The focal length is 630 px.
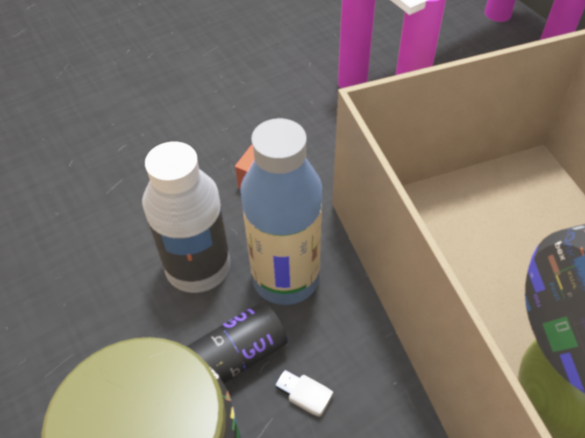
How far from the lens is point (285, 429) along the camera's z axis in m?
0.395

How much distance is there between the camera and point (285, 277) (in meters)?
0.419

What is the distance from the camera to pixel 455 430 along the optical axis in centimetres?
37.3

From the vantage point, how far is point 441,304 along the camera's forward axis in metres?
0.339

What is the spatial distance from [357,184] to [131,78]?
28.2 cm

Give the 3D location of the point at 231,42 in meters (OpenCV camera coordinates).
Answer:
(-0.061, -0.175, 0.628)

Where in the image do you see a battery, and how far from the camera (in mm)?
[241, 342], 398 mm

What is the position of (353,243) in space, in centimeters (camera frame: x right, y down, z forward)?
(4.6, 1.8, 47.6)

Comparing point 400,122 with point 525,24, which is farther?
point 525,24

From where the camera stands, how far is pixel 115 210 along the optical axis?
50.3 cm

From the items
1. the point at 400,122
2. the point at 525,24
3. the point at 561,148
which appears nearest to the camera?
the point at 400,122

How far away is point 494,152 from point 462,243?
0.094 metres

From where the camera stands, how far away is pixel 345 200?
1.523 feet

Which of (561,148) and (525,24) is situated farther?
(525,24)

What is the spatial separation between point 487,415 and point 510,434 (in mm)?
21

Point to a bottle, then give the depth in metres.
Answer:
(282, 214), 0.367 metres

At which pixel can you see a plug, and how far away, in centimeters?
[305,392], 40.0 centimeters

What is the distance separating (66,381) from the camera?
282 millimetres

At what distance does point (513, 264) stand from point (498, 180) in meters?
0.083

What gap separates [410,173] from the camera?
50.0 centimetres
